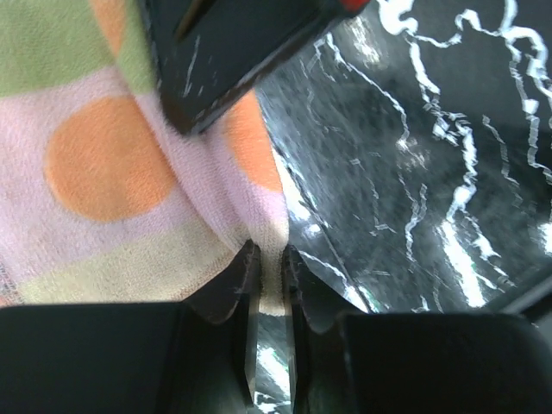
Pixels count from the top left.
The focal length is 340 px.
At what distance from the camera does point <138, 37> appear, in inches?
4.5in.
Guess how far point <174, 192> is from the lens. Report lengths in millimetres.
134mm.
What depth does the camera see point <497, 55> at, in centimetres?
16.1cm.
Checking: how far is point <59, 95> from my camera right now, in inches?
4.6in.
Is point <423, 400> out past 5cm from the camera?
No.
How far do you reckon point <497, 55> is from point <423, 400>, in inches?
7.3in.
